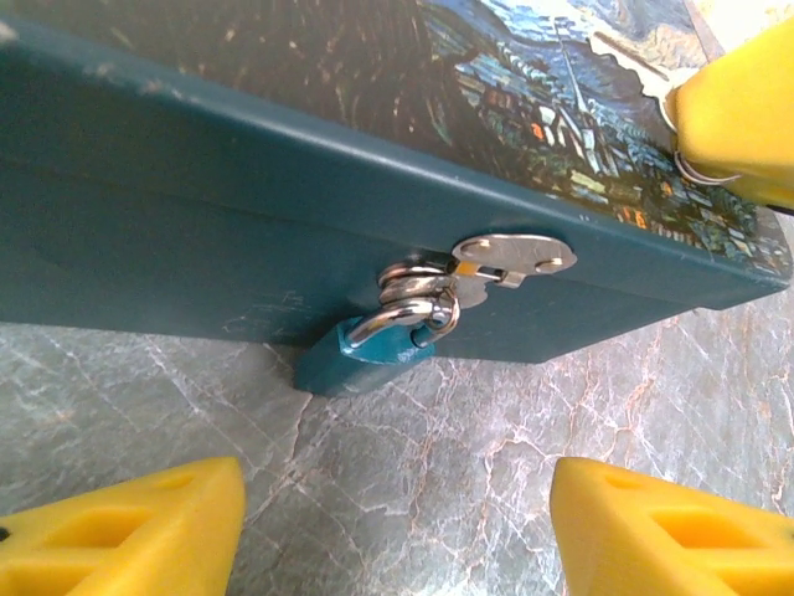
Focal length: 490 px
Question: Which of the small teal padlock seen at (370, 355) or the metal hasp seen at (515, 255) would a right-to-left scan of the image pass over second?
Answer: the small teal padlock

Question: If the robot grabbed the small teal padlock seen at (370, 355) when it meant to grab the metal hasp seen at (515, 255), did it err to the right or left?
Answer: left

